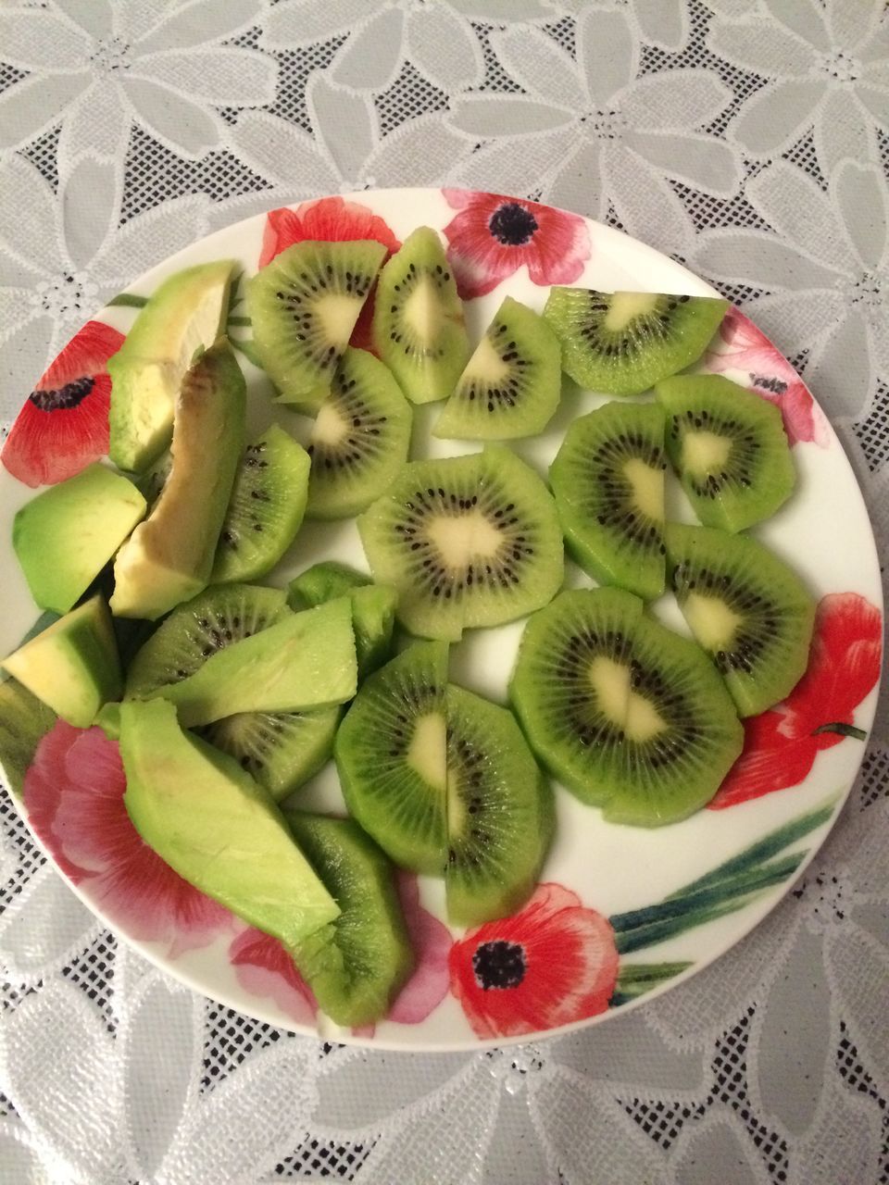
How far back from the lens is the avocado chunk located at x=187, y=492 in centimetres? Reply in plain English. The camera sees the avocado chunk located at x=187, y=492 at a depth of 31.2 centimeters.
Whats the length of the avocado chunk located at x=187, y=492
Use centimetres. Reply in plain English. From one end to the other, the avocado chunk located at x=187, y=492 is roughly 6.3 centimeters.
Please estimate how far the kiwi slice located at x=622, y=707 lies from the avocado chunk located at x=187, y=492. Use centimetres. Reply in plain English. The Euclidean distance from the kiwi slice located at x=622, y=707 to the avocado chunk located at x=187, y=492 measures 11.0 centimeters.
What's the depth to the kiwi slice located at x=622, y=707 in centimetres? Reply in plain English. The kiwi slice located at x=622, y=707 sits 31.7 centimeters from the camera.
For my lab report, what is the width of the kiwi slice located at x=622, y=707 in centimetres? Reply in plain English. The real width of the kiwi slice located at x=622, y=707 is roughly 4.3 centimeters.
